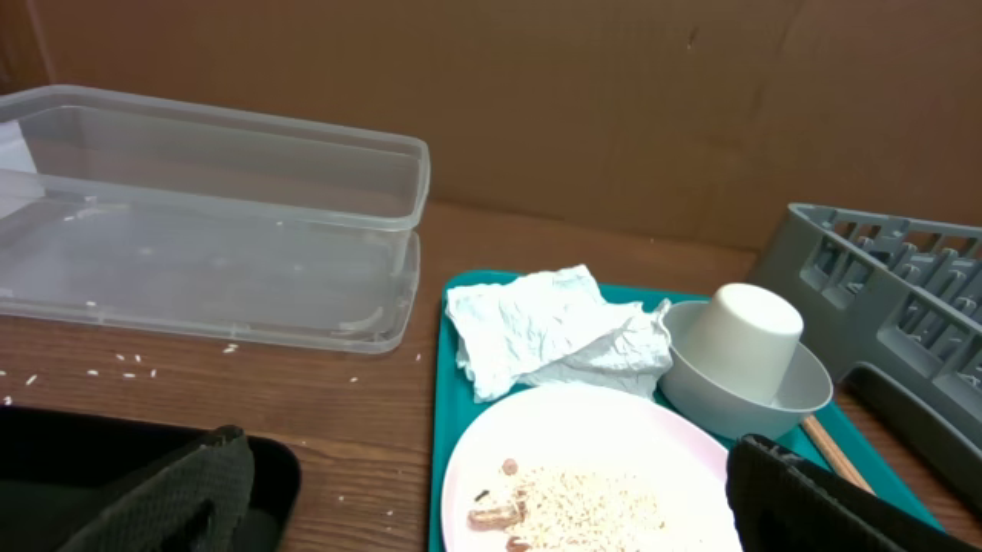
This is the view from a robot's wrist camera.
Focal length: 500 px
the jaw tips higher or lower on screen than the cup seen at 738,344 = lower
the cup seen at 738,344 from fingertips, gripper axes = right: 159 mm, down: 109 mm, forward: 201 mm
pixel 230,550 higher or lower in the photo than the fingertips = lower
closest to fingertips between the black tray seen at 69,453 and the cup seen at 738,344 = the black tray
